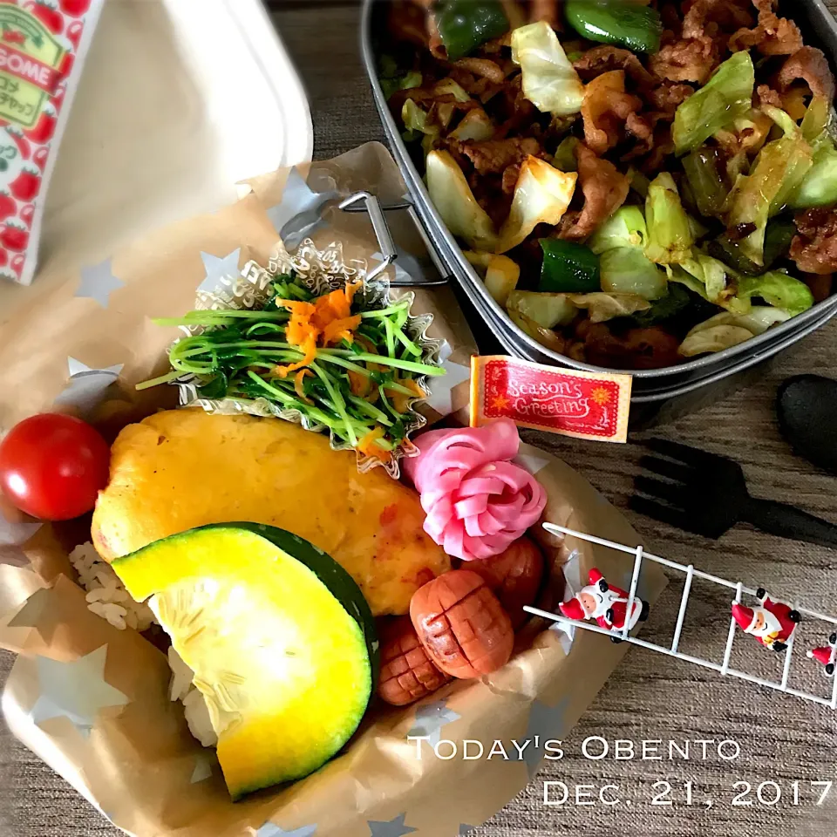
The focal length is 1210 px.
1. is the mini sausage at [462, 624] thinner than 4 centimetres across
yes
2. What width must the gripper clear to close on the kabocha pumpkin slice at [261, 643]? A rough figure will do.
~5 centimetres
3. Determine the distance from the santa claus figurine at [604, 605] to the shredded pork slice at [595, 193]. A rough figure will do.
~12 centimetres
